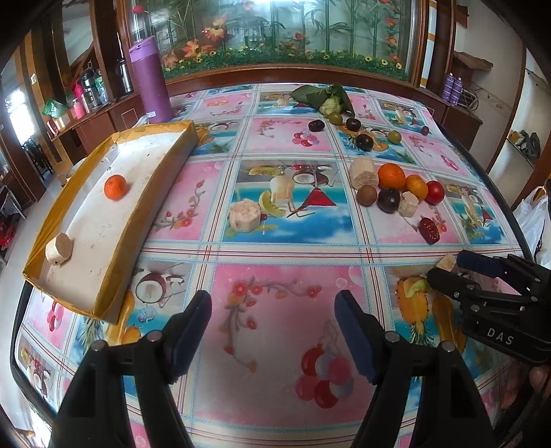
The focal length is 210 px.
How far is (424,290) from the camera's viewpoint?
0.491 ft

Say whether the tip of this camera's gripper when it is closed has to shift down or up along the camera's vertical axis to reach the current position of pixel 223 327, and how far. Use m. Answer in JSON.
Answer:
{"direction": "down", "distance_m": 0.031}

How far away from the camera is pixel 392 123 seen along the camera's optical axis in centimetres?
35.7

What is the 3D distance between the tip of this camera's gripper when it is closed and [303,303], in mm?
36

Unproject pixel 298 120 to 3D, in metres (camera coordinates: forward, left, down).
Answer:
(0.339, -0.048, -0.211)

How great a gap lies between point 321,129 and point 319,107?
0.302 ft

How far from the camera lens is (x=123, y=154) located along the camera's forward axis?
29.9 cm

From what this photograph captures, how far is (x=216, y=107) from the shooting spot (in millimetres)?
408

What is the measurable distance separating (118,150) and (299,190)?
0.346 m

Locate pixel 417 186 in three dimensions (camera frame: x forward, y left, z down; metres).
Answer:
(0.196, -0.166, -0.059)

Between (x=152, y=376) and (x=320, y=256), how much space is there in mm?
153

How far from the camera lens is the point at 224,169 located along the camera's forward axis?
0.824 feet

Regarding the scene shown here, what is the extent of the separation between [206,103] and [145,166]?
27.1 cm

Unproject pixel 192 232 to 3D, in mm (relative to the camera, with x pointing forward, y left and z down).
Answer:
(197, 78, -5)

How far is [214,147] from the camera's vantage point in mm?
288

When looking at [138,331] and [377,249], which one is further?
[377,249]

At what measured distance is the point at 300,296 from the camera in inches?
6.15

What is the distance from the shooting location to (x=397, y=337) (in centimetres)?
6.8

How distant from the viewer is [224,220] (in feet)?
0.670

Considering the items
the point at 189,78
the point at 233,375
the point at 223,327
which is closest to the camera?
the point at 233,375

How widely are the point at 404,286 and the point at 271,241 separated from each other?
0.127 metres

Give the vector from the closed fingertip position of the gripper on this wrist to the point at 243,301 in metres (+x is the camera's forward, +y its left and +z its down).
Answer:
(0.025, 0.021, 0.013)

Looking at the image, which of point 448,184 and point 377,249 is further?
point 448,184

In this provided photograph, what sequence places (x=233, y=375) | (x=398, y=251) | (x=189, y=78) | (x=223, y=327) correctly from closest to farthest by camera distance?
(x=233, y=375), (x=223, y=327), (x=398, y=251), (x=189, y=78)

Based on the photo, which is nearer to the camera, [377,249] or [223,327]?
[223,327]

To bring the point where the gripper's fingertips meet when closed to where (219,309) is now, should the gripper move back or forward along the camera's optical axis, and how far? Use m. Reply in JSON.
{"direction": "forward", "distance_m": 0.021}

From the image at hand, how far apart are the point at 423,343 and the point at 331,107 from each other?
0.384 metres
